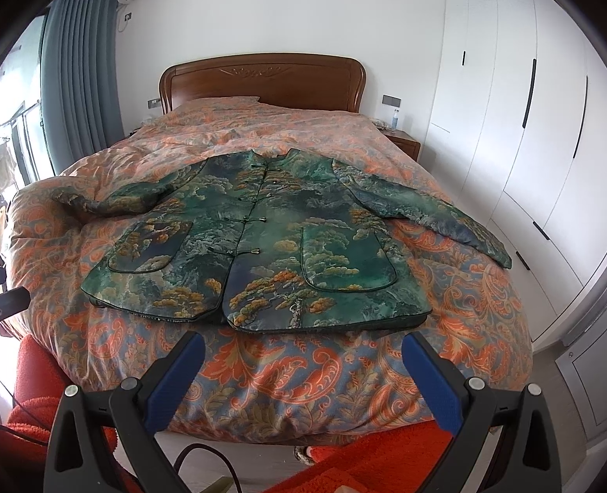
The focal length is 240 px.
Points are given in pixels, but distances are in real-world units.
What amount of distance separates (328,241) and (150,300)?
29.3cm

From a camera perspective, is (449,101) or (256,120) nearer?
(256,120)

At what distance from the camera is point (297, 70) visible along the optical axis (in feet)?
5.304

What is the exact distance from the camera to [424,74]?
1689 mm

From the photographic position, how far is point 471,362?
254 millimetres

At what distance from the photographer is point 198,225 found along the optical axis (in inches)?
16.99

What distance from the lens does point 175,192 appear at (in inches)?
21.59

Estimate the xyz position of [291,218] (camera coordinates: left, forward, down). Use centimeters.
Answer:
(2.3, 45.6, -5.3)

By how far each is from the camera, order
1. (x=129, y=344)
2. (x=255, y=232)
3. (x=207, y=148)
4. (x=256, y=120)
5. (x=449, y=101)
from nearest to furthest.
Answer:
1. (x=129, y=344)
2. (x=255, y=232)
3. (x=207, y=148)
4. (x=256, y=120)
5. (x=449, y=101)

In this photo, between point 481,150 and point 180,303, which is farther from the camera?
point 481,150

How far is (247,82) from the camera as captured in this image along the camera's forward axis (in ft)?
5.366

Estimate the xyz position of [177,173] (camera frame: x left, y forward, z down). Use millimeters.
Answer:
(380, 644, -226)

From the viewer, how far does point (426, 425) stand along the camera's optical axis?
223 mm

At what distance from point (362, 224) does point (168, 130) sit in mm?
1432

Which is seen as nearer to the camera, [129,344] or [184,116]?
[129,344]

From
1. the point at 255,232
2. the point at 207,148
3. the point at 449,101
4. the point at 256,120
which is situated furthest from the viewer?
the point at 449,101

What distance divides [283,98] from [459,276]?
1.927 meters

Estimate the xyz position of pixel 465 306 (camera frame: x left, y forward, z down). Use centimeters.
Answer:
(-27.6, 33.5, 9.6)

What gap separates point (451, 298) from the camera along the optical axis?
0.348 metres

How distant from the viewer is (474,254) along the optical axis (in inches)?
17.05

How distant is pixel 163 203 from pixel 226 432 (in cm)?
51.1

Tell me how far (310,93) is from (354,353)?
203.9 centimetres

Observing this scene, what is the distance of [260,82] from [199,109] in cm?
59.9
